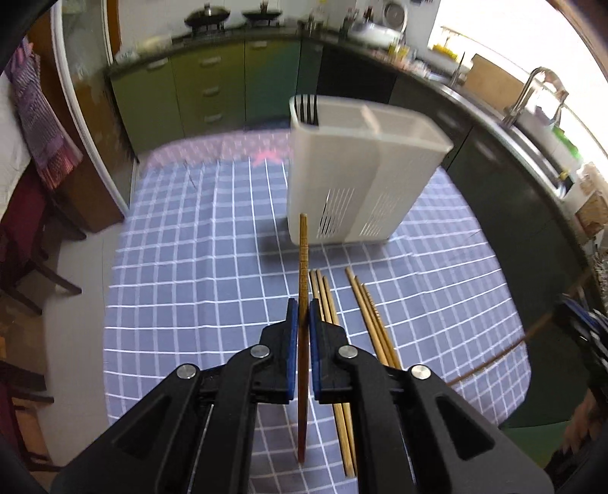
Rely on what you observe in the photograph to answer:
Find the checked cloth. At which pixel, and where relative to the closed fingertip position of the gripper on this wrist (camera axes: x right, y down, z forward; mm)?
[190,266], offset (-132, -14, 124)

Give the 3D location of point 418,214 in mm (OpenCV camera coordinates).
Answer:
(186, -54, 338)

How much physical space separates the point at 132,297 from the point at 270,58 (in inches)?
64.32

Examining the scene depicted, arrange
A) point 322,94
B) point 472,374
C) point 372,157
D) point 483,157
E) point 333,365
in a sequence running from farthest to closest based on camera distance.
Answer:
point 322,94, point 483,157, point 472,374, point 372,157, point 333,365

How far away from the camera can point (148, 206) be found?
29.5cm

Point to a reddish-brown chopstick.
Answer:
[303,262]

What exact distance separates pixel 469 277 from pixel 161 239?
44.3 centimetres

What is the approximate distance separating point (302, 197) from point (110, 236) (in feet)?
4.63

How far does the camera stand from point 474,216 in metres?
0.69

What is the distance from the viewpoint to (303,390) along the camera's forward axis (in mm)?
114

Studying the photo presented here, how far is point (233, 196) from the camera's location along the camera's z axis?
31.6 centimetres

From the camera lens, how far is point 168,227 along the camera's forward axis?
280 mm

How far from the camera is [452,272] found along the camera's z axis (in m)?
0.29

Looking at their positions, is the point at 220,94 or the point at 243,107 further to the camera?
the point at 243,107

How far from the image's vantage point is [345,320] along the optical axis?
0.24m

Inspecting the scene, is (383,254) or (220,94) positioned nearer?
(383,254)

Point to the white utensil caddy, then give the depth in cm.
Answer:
(353, 182), 19.6 cm

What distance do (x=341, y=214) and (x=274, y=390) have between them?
196 mm

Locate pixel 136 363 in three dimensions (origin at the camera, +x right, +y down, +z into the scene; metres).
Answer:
(-0.180, 0.125, 0.184)

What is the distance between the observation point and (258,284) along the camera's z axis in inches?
9.95
